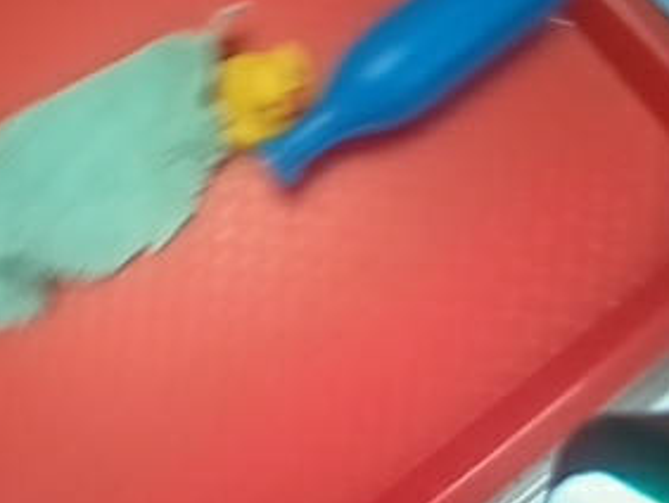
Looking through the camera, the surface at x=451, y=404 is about 25.5 cm away.
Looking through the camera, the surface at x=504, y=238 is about 26.3 cm away.
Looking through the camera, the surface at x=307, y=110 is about 25.9 cm away.
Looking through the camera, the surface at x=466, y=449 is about 24.7 cm away.
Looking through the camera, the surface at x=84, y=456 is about 25.2 cm away.
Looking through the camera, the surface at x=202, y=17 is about 27.5 cm away.
